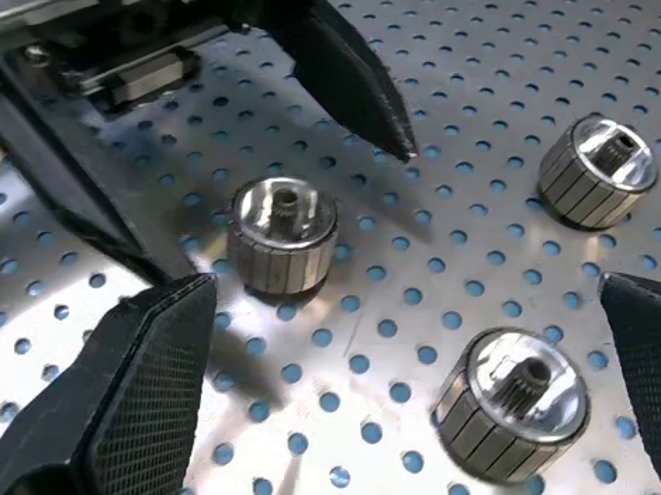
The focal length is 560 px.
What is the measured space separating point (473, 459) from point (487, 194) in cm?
10.0

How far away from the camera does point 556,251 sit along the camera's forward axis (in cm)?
19.9

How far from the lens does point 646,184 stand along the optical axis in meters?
0.184

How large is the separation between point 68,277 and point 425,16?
204 millimetres

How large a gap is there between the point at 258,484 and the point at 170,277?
0.071 m

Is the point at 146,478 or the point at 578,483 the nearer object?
the point at 146,478

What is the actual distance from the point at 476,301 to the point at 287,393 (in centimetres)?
7.0

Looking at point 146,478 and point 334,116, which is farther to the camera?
point 334,116

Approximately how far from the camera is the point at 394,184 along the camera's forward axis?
0.705ft

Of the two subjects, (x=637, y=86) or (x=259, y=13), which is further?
(x=637, y=86)

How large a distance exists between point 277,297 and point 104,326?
0.371ft

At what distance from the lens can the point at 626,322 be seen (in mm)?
94

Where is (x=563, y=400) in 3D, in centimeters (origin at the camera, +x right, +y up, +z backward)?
(6.0, -3.9, -14.1)

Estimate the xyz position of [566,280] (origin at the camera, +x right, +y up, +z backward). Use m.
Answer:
(0.082, -0.012, -0.191)

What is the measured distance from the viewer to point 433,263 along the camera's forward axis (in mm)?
197

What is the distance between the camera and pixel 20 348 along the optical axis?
0.593ft

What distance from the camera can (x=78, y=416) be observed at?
0.202 ft

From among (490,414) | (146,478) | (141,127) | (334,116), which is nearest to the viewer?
(146,478)

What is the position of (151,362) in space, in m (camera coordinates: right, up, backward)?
(-0.023, -0.015, -0.074)

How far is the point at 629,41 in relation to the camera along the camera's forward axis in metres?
0.262

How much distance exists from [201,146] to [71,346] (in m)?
0.093

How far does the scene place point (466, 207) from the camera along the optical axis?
209 mm

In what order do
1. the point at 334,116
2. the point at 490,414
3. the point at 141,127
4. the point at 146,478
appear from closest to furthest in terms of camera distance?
the point at 146,478, the point at 490,414, the point at 334,116, the point at 141,127
